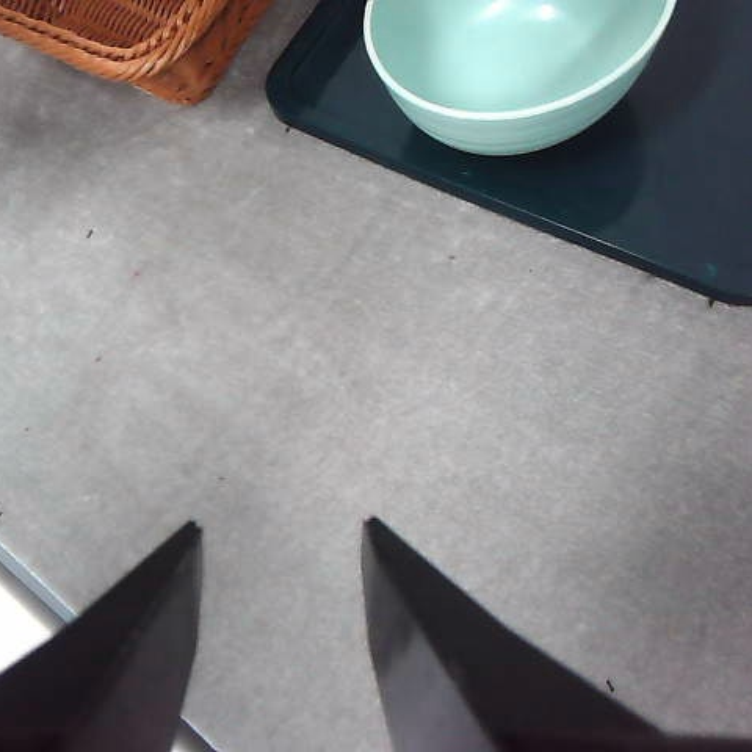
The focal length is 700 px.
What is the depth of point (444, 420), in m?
0.294
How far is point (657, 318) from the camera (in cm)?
28.2
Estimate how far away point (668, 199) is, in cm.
29.4
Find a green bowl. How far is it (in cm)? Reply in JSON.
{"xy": [509, 71], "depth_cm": 33.9}
